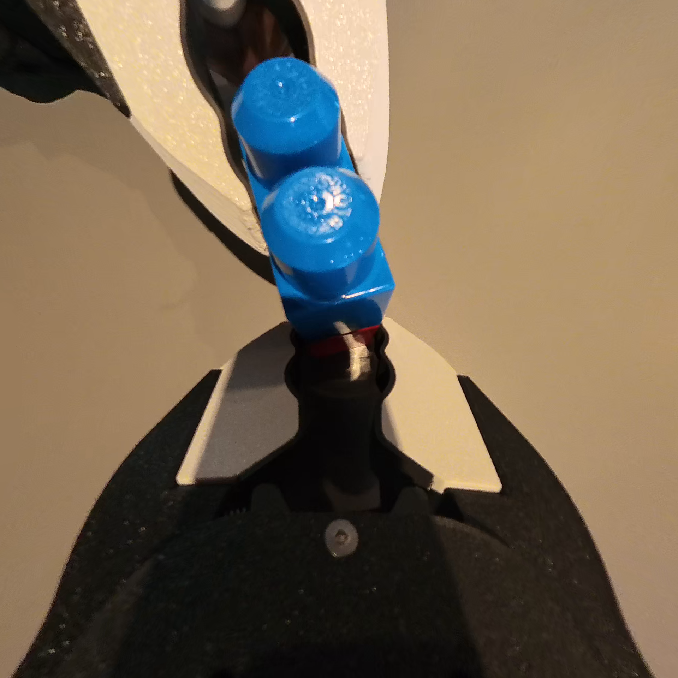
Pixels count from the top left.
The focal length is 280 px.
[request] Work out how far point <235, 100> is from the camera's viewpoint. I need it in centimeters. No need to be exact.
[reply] Approximately 7 centimeters.
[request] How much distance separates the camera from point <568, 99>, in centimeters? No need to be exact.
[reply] I'd say 18 centimeters.
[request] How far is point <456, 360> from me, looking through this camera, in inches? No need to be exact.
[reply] Looks like 6 inches.
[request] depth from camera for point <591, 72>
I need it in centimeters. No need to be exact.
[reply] The camera is 19 centimeters from point <591, 72>.
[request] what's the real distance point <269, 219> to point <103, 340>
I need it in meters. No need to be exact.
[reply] Roughly 0.15 meters in a straight line.
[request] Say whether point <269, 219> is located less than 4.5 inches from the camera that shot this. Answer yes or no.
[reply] Yes
